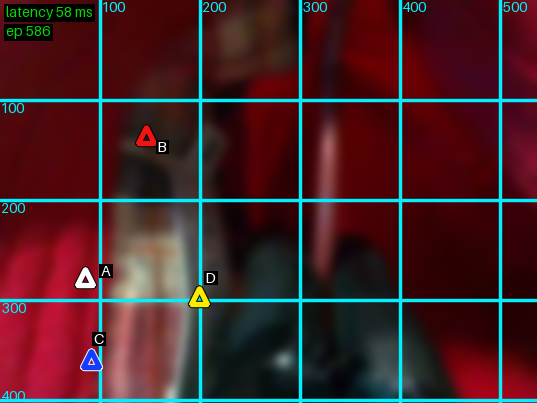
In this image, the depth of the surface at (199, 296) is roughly 0.08m.
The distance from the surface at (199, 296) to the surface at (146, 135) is 0.03m.
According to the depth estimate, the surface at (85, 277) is 0.07m from the camera.
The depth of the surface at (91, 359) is 0.07m.
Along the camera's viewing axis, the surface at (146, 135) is 0.08m out.
